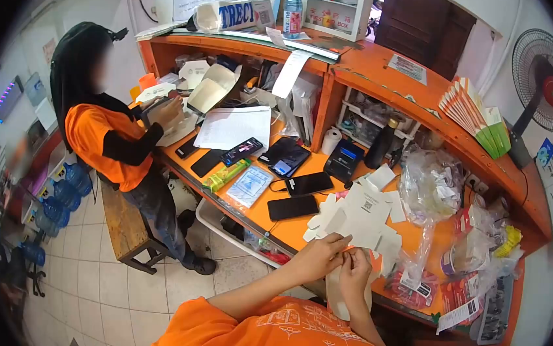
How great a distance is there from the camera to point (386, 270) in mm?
500

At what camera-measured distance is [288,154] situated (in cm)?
78.2

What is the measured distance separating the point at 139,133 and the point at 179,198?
0.93m

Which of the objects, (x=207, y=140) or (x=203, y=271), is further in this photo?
(x=203, y=271)

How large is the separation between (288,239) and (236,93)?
817mm

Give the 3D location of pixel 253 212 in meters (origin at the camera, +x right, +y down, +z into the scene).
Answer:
(-0.075, 0.125, 0.632)

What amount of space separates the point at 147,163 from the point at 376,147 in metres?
0.92

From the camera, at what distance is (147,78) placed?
0.98 metres

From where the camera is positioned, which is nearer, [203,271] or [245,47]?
[245,47]

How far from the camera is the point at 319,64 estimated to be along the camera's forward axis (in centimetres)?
50.0

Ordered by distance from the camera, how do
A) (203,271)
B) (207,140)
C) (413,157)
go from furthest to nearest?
(203,271) > (207,140) > (413,157)

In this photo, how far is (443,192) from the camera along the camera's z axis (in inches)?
19.01

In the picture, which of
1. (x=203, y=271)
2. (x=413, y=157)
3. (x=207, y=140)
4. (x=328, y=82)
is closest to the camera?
(x=328, y=82)

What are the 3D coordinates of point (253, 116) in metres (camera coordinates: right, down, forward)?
(-0.097, -0.237, 0.825)

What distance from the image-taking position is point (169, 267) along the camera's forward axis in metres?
1.24

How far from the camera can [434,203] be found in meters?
0.51

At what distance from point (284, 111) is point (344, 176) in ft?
1.10

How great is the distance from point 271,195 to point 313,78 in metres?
0.46

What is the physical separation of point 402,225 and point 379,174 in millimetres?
224

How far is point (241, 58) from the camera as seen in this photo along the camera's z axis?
0.95 meters

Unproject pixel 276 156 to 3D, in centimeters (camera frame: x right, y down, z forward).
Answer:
(-0.1, -6.4, 77.1)

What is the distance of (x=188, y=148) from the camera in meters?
0.79
